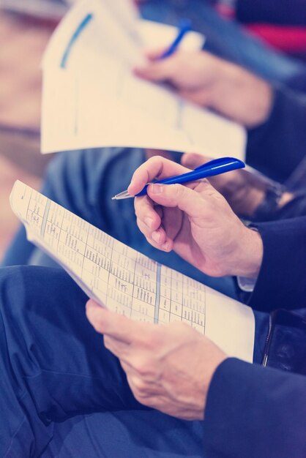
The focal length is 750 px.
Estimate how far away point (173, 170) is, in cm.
78.5
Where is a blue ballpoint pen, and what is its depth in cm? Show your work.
Position in the image: (192, 175)
Opposite edges: (112, 198), (242, 162)
Span in the image = sqrt((242 - 112)^2 + (198 - 162)^2) = 135 px
Actual span: about 13.7 cm
Distance = focal length * actual span / span in the image = 750 * 13.7 / 135 = 76.1 cm
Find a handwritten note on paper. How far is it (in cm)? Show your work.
Position in the image: (131, 276)
Opposite edges: (12, 208), (252, 344)
Span in the image = sqrt((252 - 12)^2 + (344 - 208)^2) = 276 px
Actual span: about 26.9 cm
Distance = focal length * actual span / span in the image = 750 * 26.9 / 276 = 73.1 cm
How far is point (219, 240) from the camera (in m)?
0.77
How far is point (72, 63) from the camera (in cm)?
103.3
